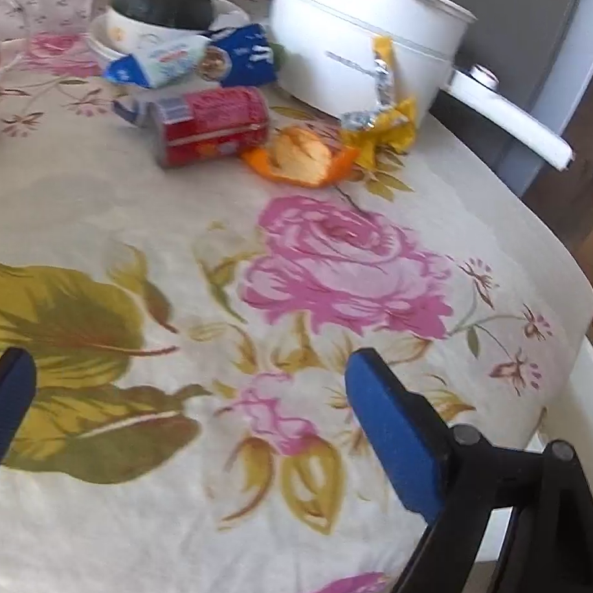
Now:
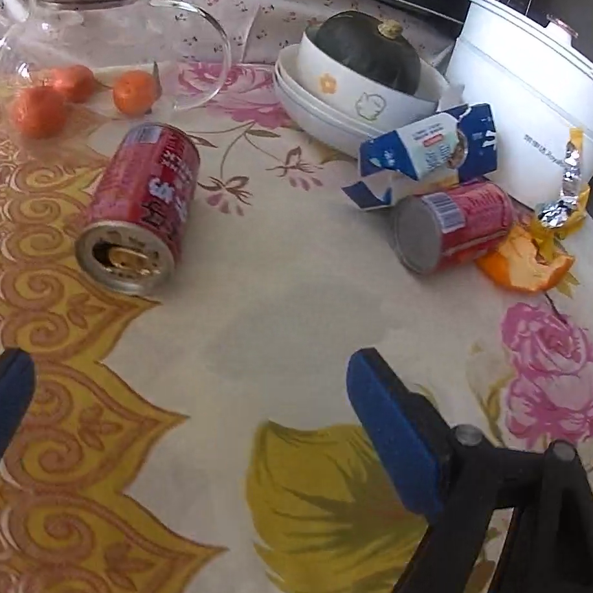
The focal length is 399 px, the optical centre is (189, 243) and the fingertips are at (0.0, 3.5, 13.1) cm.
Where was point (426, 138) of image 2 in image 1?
[165, 55]
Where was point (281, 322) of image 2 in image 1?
[22, 199]
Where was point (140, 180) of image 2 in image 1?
out of view
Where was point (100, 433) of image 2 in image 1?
out of view
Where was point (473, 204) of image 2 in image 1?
[206, 100]
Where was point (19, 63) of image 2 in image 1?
out of view
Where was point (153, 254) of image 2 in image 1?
out of view
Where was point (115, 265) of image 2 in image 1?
out of view
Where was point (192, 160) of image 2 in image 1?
out of view
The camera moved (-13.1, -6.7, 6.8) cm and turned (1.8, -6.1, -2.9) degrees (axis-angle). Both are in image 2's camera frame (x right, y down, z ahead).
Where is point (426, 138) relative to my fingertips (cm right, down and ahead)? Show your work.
Match in image 1: (165, 55)
Lens distortion: too large to triangulate
Depth by eye ≈ 21.3 cm
Right of the camera ≈ 15.0 cm
Down from the camera ≈ -6.7 cm
From the fingertips = (right, down, depth) − fingertips = (15.0, -6.7, 21.3) − (0.0, 3.5, 13.1) = (15.0, -10.2, 8.2) cm
Between the fingers? no
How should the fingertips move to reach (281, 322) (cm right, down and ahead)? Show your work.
Match in image 1: (22, 199)
Lens distortion: too large to triangulate
Depth by eye ≈ 19.6 cm
Right of the camera ≈ 4.7 cm
Down from the camera ≈ 4.0 cm
From the fingertips = (right, down, depth) − fingertips = (4.7, 4.0, 19.6) − (0.0, 3.5, 13.1) = (4.7, 0.5, 6.5) cm
Between the fingers? no
